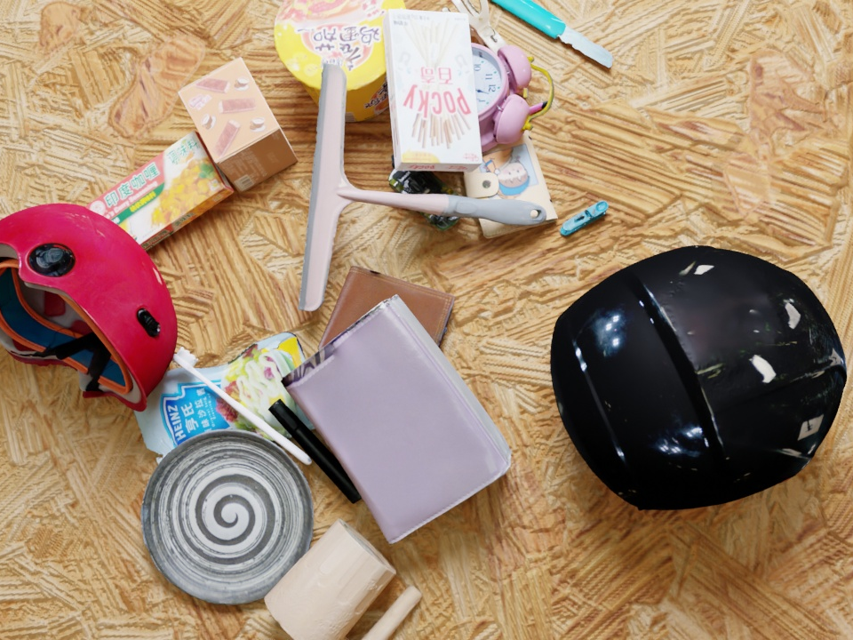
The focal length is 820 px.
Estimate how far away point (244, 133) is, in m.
0.844
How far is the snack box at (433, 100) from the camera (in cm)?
80.1
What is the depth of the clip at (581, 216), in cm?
86.4
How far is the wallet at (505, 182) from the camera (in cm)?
88.0
